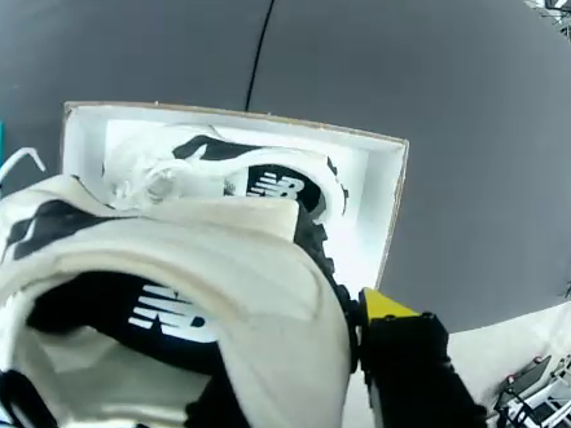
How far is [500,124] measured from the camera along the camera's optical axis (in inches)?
12.57

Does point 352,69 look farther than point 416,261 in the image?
No

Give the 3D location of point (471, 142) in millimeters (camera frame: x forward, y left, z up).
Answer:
(328, -276, 105)

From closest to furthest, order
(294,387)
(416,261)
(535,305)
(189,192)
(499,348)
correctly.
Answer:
(294,387)
(189,192)
(416,261)
(535,305)
(499,348)

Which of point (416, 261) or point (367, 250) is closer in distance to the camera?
point (367, 250)

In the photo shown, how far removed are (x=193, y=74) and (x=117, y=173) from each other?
0.17 m

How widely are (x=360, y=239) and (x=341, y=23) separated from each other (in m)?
0.28

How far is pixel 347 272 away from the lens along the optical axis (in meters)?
0.36

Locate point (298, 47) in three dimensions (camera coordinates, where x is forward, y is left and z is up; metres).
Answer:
(0.297, -0.009, 0.208)

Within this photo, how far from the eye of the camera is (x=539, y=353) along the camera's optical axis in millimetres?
1640

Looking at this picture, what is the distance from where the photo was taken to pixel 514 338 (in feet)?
4.95

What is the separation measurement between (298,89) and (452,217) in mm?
292

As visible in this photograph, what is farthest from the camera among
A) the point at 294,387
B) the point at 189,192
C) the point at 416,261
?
the point at 416,261

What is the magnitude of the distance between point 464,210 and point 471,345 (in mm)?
1814

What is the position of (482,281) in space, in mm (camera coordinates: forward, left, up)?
(394, -351, -133)

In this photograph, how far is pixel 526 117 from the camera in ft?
1.03

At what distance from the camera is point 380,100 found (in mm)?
315

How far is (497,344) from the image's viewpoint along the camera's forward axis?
150.2cm

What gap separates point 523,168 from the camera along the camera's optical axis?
33.9cm

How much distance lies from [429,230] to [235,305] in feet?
1.18

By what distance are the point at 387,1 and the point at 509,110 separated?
0.27 m

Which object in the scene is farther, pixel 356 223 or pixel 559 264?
pixel 559 264

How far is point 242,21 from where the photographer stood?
0.938 ft
